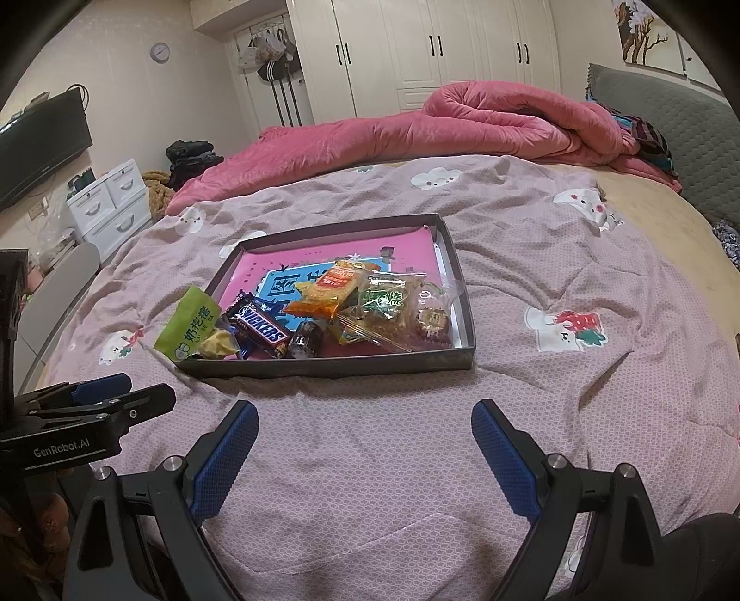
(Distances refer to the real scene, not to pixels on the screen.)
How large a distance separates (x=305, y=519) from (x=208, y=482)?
12.8 cm

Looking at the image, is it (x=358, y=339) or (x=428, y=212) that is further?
(x=428, y=212)

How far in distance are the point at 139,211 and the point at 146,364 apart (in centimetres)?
150.4

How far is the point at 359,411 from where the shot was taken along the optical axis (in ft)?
0.715

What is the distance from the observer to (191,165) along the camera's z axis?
5.089 ft

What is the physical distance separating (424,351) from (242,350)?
17.7cm

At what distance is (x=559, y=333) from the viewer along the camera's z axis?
8.78 inches

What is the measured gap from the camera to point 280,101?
240.4 cm

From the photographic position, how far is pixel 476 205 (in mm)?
372

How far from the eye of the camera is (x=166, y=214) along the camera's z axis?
2.140 feet

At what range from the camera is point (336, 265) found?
0.911 ft

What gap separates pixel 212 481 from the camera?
6.8cm

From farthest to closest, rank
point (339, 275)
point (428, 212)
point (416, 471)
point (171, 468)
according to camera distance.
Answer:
point (428, 212)
point (339, 275)
point (416, 471)
point (171, 468)

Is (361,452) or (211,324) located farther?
(211,324)

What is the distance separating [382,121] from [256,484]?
846 millimetres

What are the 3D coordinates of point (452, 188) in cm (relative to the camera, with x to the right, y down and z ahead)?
(14.6, -22.9, 43.0)

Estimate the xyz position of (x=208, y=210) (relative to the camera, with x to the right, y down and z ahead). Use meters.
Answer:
(-0.372, -0.265, 0.556)

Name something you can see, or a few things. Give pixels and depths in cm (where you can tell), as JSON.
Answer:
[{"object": "green packet", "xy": [189, 323], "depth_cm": 23.2}, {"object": "small dark candy", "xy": [305, 340], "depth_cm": 24.7}, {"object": "wardrobe", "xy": [440, 50]}, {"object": "orange cracker pack", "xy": [331, 288], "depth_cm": 24.1}, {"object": "clear cookie bag", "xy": [402, 309]}, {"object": "shallow dark tray", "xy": [323, 367], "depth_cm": 22.7}]
